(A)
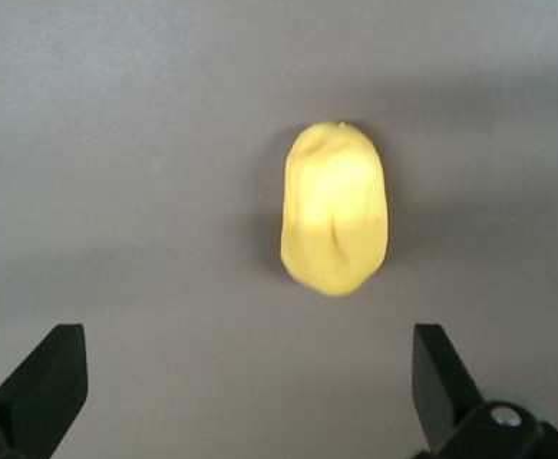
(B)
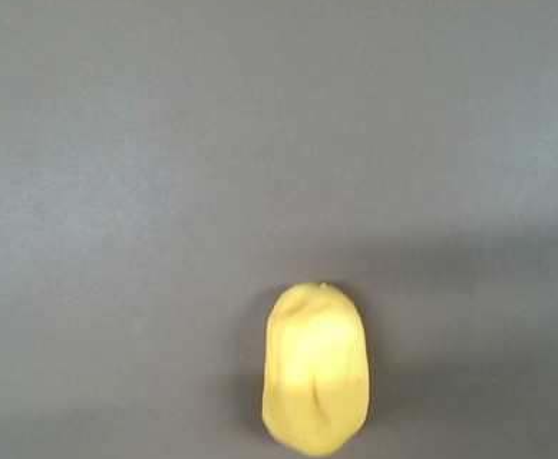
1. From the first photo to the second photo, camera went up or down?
Up
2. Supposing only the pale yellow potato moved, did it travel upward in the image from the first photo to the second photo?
No
